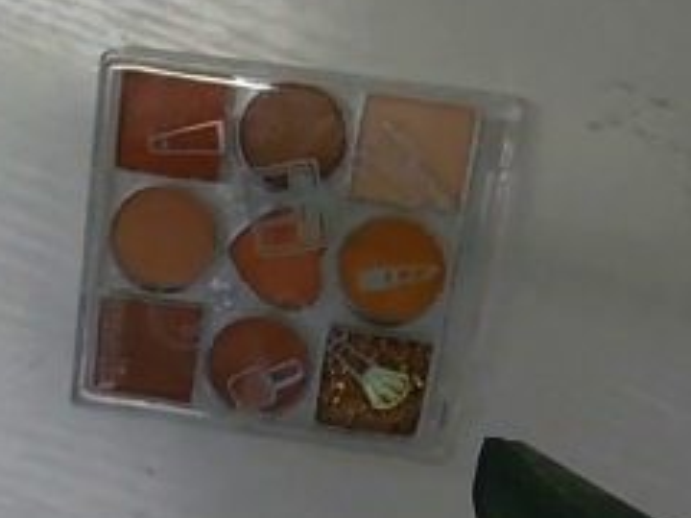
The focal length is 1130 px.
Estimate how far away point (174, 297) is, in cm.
20.8
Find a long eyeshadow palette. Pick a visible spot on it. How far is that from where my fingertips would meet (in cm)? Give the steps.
Where the fingertips would meet: pixel (148, 465), depth: about 14.9 cm
Long eyeshadow palette: pixel (292, 234), depth: about 20.0 cm
Ahead = object depth - fingertip depth = 20.0 - 14.9 = 5.1 cm
Right of the fingertips: about 2.3 cm
Down from the fingertips: about -3.4 cm
Total distance = sqrt(ahead^2 + right^2 + down^2) = sqrt(5.1^2 + 2.3^2 + (-3.4)^2) = 6.5 cm
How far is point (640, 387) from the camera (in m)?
0.203
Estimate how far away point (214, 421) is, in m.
0.215
